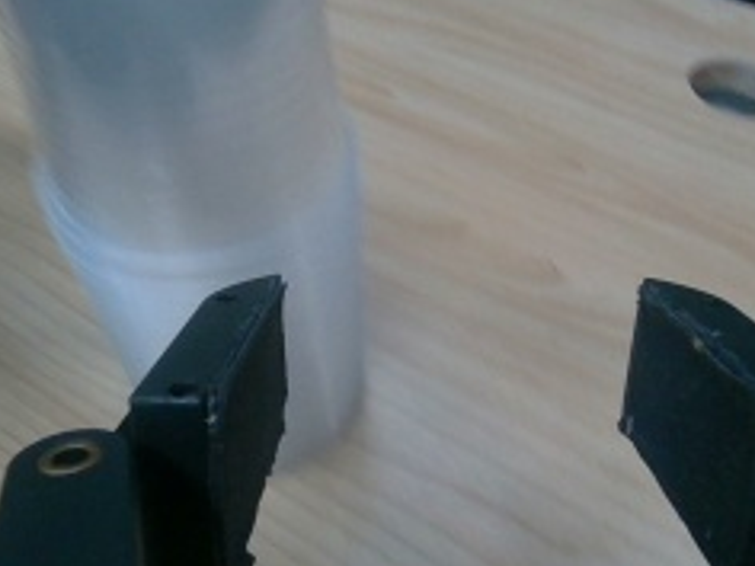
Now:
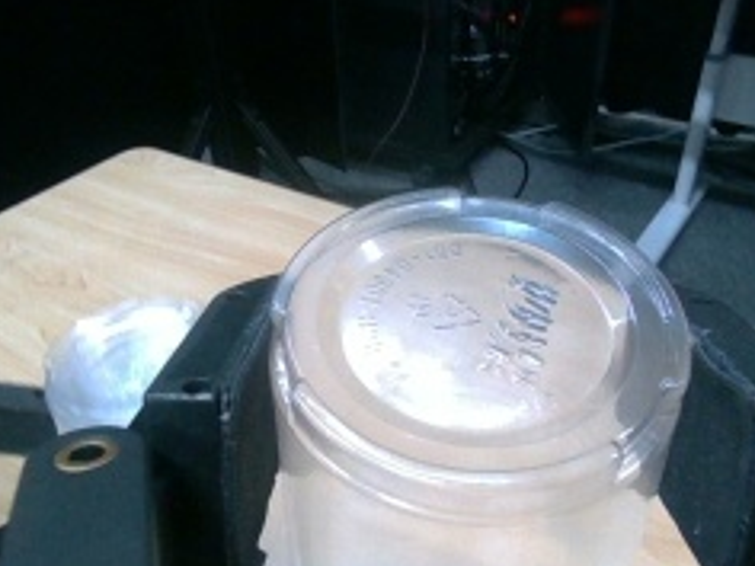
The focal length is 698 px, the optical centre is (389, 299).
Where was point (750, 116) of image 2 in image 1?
out of view
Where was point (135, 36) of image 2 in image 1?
out of view
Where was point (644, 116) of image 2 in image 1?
out of view
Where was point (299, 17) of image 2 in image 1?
out of view
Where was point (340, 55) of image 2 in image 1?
out of view
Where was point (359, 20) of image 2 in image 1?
out of view
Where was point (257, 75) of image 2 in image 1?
out of view
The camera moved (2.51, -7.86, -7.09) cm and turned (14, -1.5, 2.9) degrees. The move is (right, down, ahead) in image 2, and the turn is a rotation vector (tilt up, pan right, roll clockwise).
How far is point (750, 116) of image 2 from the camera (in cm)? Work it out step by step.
Same point in image 1: out of view, so can't triangulate
Depth by eye ≈ 154.0 cm
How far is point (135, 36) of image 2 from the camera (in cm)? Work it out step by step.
Same point in image 1: out of view, so can't triangulate
Depth by eye ≈ 137.2 cm
